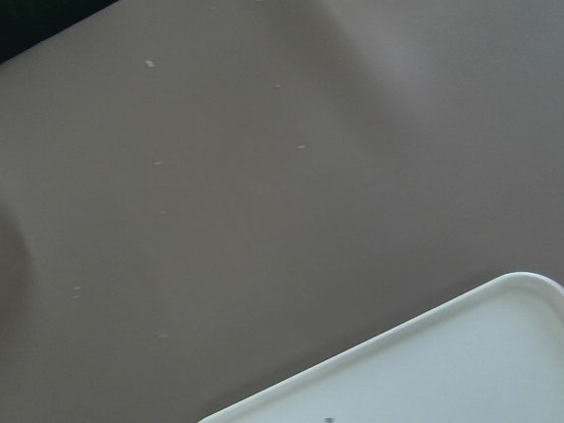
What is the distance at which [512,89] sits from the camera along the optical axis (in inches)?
14.36

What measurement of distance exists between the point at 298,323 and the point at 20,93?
33.3 centimetres

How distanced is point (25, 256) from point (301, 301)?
0.792ft

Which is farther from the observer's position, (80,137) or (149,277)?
(80,137)

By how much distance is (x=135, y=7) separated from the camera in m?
0.430

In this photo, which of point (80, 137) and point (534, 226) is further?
point (80, 137)

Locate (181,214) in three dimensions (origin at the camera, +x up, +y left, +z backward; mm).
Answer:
(-2, 83, -378)

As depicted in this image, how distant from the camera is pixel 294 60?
396 millimetres

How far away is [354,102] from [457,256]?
0.485 feet

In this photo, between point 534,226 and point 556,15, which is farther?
point 556,15

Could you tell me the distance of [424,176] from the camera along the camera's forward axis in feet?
1.178

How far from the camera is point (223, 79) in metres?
0.401

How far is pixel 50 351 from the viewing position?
367 mm

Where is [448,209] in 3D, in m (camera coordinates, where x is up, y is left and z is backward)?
(0.001, -0.127, -0.350)

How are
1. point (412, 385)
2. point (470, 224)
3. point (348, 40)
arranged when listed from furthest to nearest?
point (348, 40) > point (470, 224) > point (412, 385)

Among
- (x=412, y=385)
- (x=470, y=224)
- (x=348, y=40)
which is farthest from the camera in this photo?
(x=348, y=40)

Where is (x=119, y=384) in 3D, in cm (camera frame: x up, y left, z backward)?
(-13.6, 12.8, -35.3)

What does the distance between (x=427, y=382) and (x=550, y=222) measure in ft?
0.488

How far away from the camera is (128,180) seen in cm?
39.2

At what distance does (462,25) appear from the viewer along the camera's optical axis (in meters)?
0.383

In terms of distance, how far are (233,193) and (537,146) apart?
0.238 meters

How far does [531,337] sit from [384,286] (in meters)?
0.106

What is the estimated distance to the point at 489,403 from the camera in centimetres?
31.5
